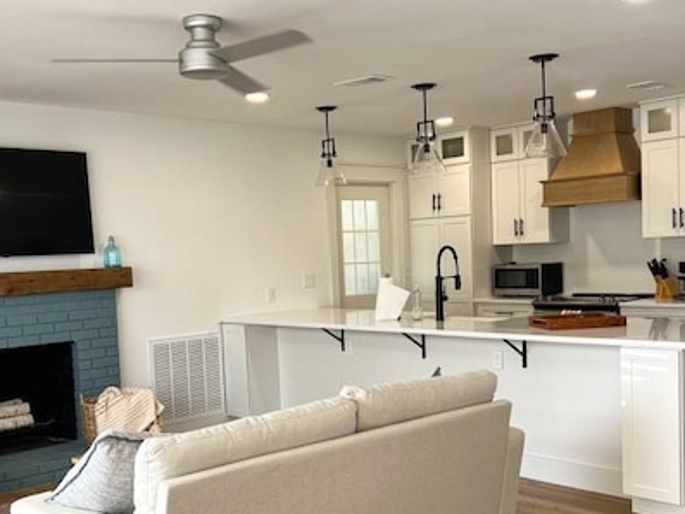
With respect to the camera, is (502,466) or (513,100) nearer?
(502,466)

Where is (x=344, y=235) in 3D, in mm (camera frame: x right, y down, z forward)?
(14, -191, 7686)

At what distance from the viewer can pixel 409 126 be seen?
740 centimetres

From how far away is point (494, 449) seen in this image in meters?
3.49

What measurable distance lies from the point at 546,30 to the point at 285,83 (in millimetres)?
1688

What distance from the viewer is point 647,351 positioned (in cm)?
405

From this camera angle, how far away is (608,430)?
4598mm

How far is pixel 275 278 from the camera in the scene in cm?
706

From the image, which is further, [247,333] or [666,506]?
[247,333]

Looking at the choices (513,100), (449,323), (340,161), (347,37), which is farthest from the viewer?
(340,161)

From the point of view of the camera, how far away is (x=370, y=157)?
7.77m

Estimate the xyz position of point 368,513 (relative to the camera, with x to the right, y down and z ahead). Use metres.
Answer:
(0.09, 0.92, 3.00)

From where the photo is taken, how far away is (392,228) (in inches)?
319

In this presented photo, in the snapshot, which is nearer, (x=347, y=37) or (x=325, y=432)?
(x=325, y=432)

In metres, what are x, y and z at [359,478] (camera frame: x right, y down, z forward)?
(0.06, 0.78, 2.94)

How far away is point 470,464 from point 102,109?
3839mm

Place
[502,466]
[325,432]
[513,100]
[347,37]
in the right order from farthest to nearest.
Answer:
[513,100]
[347,37]
[502,466]
[325,432]

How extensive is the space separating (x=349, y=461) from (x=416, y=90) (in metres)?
3.37

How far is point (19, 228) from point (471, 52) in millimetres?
3065

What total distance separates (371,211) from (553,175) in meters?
1.67

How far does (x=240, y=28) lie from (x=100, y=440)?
206cm

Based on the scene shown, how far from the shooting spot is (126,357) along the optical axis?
19.9 feet

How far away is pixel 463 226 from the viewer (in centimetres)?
770
